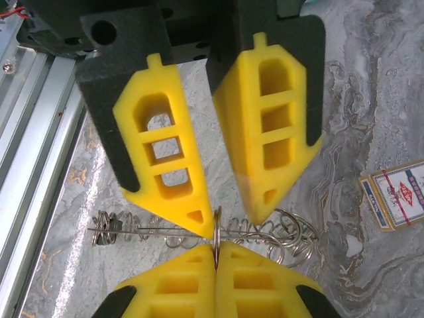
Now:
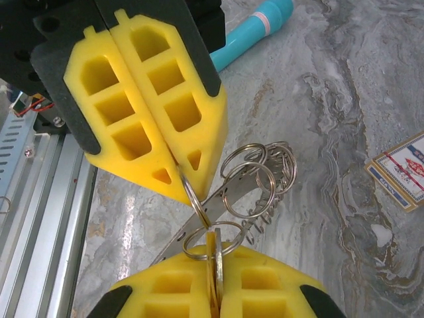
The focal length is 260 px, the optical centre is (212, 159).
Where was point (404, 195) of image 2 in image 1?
[386, 216]
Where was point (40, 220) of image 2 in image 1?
[14, 151]
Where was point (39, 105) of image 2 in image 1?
[24, 10]
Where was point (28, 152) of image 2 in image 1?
[7, 66]
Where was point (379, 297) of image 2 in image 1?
[333, 300]
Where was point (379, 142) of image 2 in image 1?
[380, 156]
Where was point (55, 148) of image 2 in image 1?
[41, 70]
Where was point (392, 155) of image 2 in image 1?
[389, 175]
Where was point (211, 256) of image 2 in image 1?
on the gripper
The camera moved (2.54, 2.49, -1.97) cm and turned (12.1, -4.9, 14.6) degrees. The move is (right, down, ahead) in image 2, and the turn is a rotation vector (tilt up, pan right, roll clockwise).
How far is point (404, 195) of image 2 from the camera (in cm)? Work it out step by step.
Match in image 1: (386, 216)
Lens distortion: small
Corrected for the turn = (386, 216) rotated by (-12.1, 4.9, -14.6) degrees = (449, 226)
Parallax in x = 449 - 404 = 45 px
Pixels from centre = 449 - 212 = 237 px
Depth = (focal length · move right - pixels from centre · move ahead) / parallax = (260 · 2.54 - 237 · (-1.97)) / 45 = (660.4 - (-466.89)) / 45 = 1127.29 / 45 = 25.1 cm
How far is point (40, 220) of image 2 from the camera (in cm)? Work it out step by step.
Match in image 1: (14, 151)
Lens distortion: small
Corrected for the turn = (14, 151) rotated by (-12.1, 4.9, -14.6) degrees = (52, 251)
Parallax in y = 251 - 220 = 31 px
Pixels from centre = 251 - 159 = 92 px
Depth = (focal length · move down - pixels from centre · move ahead) / parallax = (260 · 2.49 - 92 · (-1.97)) / 31 = (647.4 - (-181.24)) / 31 = 828.64 / 31 = 26.7 cm
